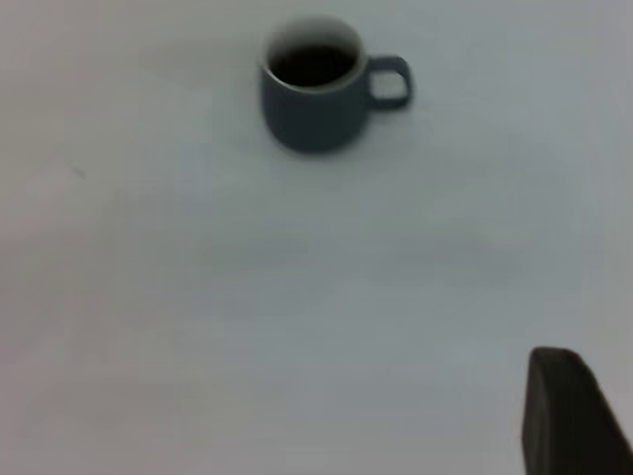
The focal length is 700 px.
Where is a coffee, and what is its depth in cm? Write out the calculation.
Pixel: (311, 65)
Edges: (270, 66), (352, 66)
Size in the image = 352 − 270 = 82 px
Physical size ≈ 6.5 cm
Distance from the camera = focal length × physical size ÷ size in the image = 700 × 6.5 ÷ 82 = 55.5 cm
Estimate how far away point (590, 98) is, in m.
0.633
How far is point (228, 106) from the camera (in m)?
0.615
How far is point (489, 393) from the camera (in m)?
0.502
